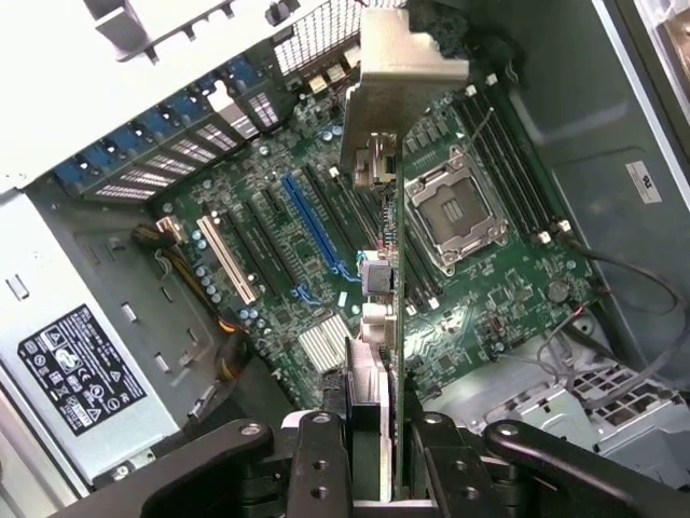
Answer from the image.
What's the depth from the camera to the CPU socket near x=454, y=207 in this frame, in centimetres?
38.3 cm from the camera.

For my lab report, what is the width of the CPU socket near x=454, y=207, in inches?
Maybe 3.1 in.

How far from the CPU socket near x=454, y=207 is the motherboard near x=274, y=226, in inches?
6.4 in

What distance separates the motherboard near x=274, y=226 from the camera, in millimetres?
It's about 383 mm away.

